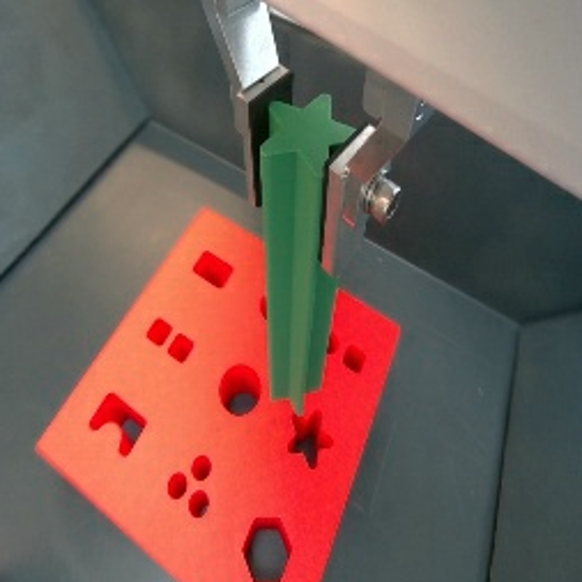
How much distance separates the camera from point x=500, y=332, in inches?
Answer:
16.2 in
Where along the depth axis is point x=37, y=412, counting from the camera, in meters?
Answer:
0.336 m
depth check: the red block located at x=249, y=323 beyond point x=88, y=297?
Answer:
no
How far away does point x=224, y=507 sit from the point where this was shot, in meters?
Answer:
0.270 m
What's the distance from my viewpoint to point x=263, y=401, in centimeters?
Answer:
30.7 cm
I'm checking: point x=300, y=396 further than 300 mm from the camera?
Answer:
no
